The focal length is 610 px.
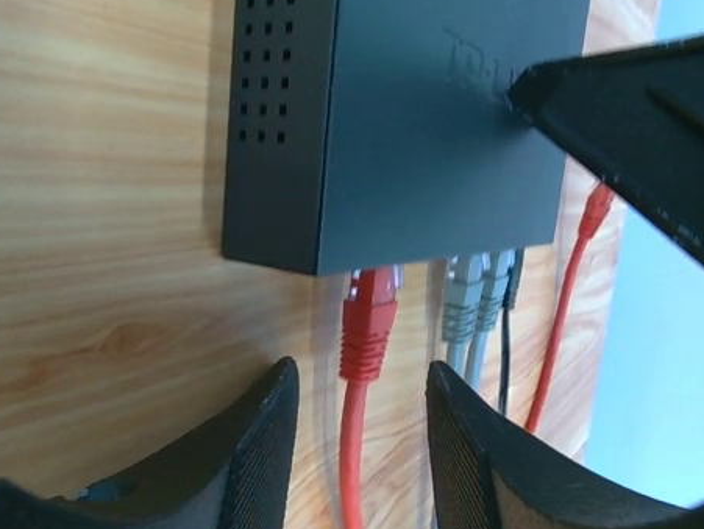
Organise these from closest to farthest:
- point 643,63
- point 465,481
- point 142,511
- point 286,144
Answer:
point 142,511 → point 465,481 → point 286,144 → point 643,63

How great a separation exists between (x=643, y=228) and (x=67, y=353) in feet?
1.75

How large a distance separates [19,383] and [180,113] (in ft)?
0.18

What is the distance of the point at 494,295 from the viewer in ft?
0.74

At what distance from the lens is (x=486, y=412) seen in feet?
0.35

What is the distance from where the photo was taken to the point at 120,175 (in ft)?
0.35

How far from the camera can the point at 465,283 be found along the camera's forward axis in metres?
0.20

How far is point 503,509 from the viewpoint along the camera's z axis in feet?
0.22

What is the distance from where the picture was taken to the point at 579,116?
15.7 cm

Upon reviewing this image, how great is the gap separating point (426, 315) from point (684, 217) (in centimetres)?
9.5

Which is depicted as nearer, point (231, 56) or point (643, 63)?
point (231, 56)

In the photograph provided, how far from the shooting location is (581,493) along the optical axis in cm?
7.0

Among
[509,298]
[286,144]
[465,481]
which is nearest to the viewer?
[465,481]

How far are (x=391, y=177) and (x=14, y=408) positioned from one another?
8.2cm

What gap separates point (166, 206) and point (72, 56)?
30 millimetres

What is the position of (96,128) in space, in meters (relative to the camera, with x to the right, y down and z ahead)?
(-0.042, -0.022, 0.101)

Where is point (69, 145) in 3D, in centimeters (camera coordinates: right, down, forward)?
(-4.4, -1.9, 9.7)

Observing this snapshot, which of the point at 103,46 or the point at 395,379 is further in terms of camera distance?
the point at 395,379

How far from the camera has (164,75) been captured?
4.33 inches

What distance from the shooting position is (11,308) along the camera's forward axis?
0.09 m

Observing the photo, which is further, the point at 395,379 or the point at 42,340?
the point at 395,379

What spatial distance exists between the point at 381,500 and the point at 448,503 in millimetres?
113

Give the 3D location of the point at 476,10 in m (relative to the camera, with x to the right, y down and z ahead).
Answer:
(0.031, -0.063, 0.152)
